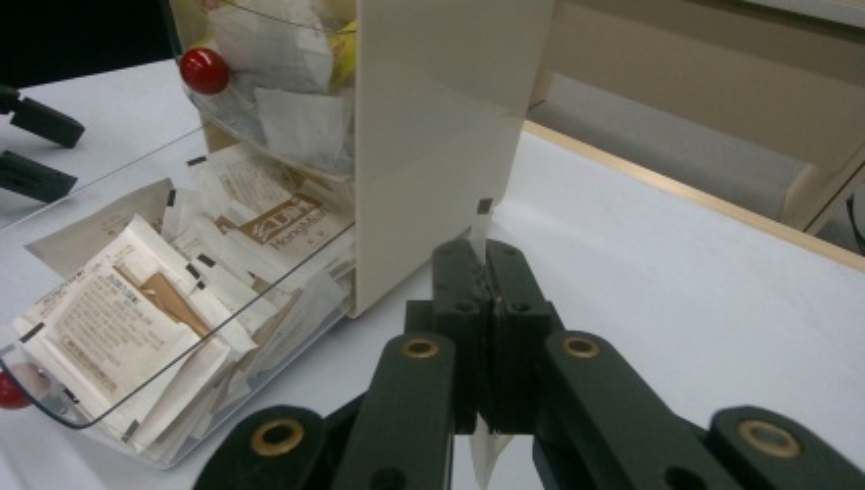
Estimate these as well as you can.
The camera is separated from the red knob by 16.6 centimeters.
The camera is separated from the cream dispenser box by 21.8 centimeters.
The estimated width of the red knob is 1.8 centimeters.
